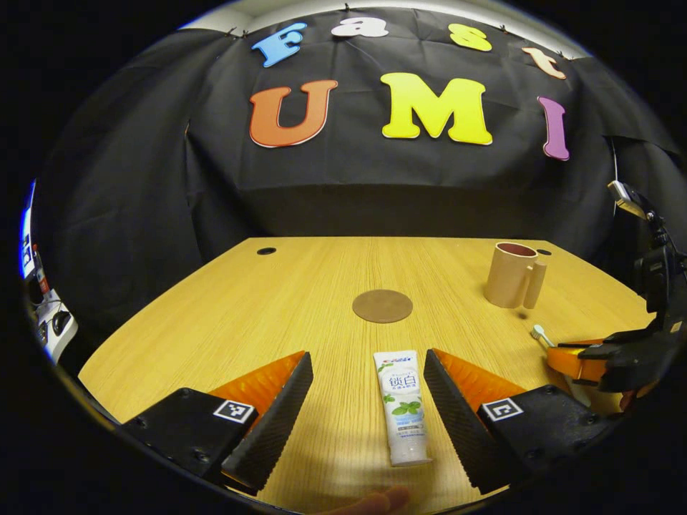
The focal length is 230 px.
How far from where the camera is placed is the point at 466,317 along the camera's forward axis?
273 millimetres

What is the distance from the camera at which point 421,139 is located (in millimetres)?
553

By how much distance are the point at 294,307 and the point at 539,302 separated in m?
0.398

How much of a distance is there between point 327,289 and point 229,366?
21.8 cm

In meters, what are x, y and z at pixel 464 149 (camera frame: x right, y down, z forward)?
(0.346, -0.370, 0.536)

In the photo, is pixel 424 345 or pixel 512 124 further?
pixel 512 124

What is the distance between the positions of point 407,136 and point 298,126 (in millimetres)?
326

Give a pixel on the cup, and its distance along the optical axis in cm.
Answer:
(514,275), 25.4 cm

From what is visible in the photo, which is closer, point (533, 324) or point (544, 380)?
point (544, 380)

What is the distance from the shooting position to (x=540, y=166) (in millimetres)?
474

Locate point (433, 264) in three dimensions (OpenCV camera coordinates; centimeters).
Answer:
(19.2, 1.6, 46.4)

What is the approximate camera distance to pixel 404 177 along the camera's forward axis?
593 millimetres

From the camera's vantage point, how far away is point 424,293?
350 millimetres

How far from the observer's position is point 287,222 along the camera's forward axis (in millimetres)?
681

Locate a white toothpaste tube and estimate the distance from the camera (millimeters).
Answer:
[403,407], 145 millimeters

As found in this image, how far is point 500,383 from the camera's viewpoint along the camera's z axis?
7.9 centimetres

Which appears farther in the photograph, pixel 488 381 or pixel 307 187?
pixel 307 187

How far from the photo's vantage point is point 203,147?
56.8 centimetres

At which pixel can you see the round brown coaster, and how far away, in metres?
(381,306), 0.320 metres

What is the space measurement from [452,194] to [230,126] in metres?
0.753

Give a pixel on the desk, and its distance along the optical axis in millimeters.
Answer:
[259, 307], 328 millimeters
